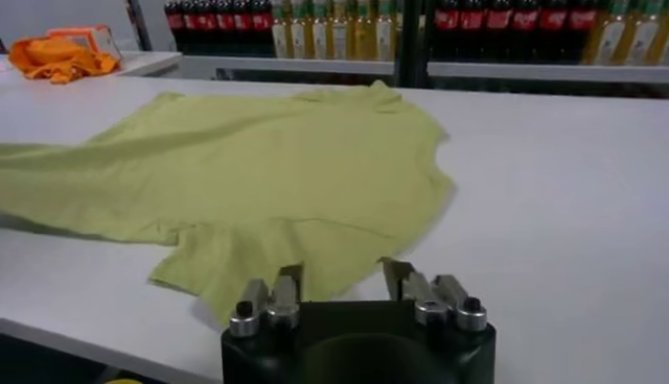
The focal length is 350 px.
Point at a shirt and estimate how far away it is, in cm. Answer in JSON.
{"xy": [272, 168], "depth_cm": 43.1}
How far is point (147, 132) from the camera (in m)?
0.54
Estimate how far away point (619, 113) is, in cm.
53.5
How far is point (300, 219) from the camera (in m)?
0.34
